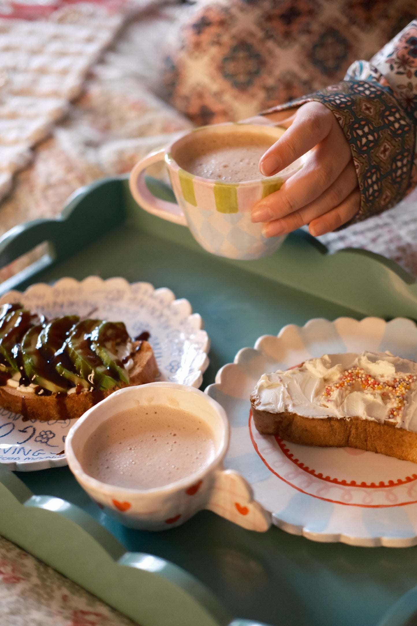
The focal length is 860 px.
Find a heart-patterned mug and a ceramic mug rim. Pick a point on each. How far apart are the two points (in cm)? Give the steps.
Heart-patterned mug: pixel (179, 491), depth ~ 48.9 cm
Ceramic mug rim: pixel (152, 491), depth ~ 48.5 cm
Gap in the image plane ~ 1.5 cm
Depth gap = 48.9 - 48.5 = 0.4 cm
Straight-line distance = sqrt(gap in the image plane**2 + depth gap**2) = sqrt(1.5**2 + 0.4**2) = 1.6 cm
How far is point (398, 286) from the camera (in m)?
0.684
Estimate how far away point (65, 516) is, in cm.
50.6
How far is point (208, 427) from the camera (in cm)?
53.4
